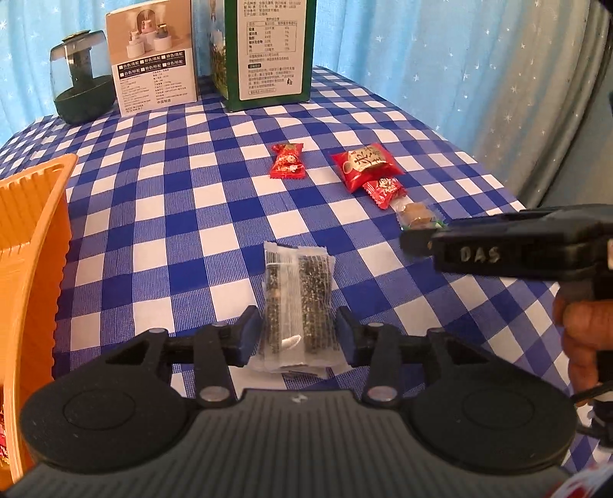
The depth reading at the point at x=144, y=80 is 34 centimetres.
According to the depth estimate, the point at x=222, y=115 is 35 centimetres from the camera.
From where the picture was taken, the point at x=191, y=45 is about 33 centimetres away.
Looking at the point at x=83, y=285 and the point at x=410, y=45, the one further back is the point at x=410, y=45.
